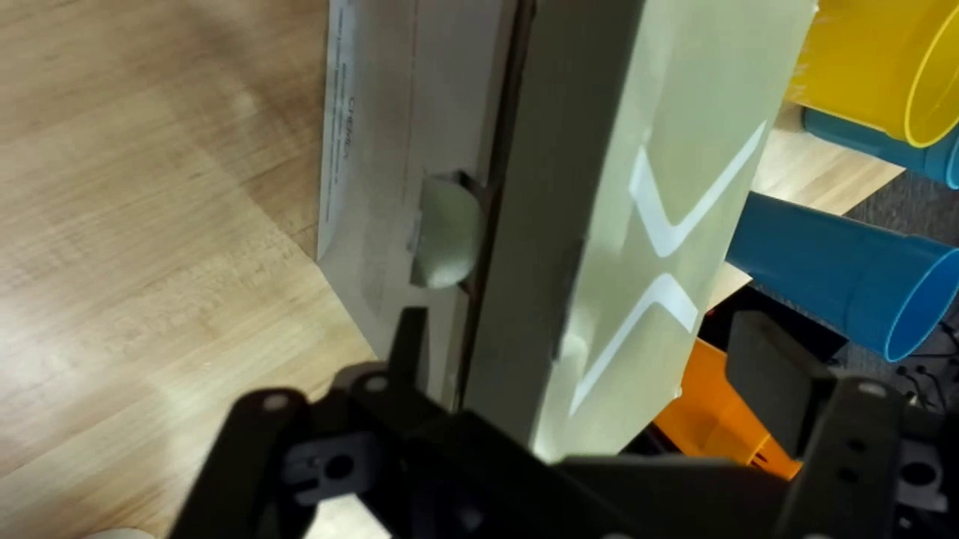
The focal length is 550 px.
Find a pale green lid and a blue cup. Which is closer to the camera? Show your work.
Pale green lid: pixel (673, 188), depth ≈ 14.4 cm
Blue cup: pixel (846, 276), depth ≈ 38.5 cm
Compare the depths: 14.4 < 38.5
Answer: pale green lid
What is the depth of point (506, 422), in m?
0.147
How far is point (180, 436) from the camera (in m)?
0.302
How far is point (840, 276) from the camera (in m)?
0.389
